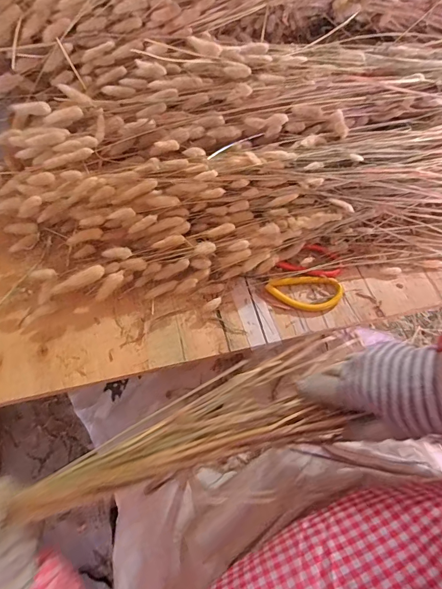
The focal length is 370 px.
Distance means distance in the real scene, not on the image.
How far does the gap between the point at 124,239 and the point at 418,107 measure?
0.447 m

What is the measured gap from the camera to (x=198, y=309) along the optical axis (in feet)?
1.574

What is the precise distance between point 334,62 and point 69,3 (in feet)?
1.294

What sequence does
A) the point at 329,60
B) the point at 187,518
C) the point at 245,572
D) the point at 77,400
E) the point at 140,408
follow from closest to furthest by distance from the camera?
the point at 245,572
the point at 187,518
the point at 329,60
the point at 140,408
the point at 77,400

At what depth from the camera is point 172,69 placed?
533 mm

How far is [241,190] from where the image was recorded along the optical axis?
0.470 m

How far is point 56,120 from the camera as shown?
0.495 meters

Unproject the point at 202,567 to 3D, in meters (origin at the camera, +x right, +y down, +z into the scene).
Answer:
(-0.020, 0.285, 0.411)

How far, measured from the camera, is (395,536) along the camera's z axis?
27.2 centimetres

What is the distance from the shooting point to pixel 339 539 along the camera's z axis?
11.29 inches

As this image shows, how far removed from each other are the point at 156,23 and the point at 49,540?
999mm

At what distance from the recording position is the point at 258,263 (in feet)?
1.567

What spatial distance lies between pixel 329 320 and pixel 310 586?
278mm

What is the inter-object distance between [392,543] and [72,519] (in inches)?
31.39

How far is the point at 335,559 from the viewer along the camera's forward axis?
0.275 m

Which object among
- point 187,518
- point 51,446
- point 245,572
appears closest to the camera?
point 245,572

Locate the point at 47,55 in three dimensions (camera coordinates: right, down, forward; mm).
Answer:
(-266, -367, 533)

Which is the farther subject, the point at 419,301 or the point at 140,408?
the point at 140,408

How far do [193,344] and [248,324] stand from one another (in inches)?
2.92

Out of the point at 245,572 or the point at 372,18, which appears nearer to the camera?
the point at 245,572

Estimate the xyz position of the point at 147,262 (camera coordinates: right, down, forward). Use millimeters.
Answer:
(-94, -42, 465)

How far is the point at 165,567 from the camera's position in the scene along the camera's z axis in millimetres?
446

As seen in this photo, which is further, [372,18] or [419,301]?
[372,18]
